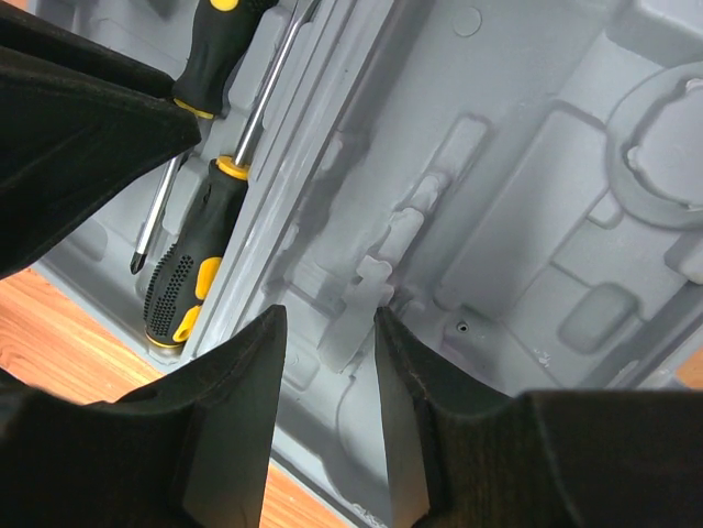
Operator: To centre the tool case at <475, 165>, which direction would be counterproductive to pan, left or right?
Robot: Left
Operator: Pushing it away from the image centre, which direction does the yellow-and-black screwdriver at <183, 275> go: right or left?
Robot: Left
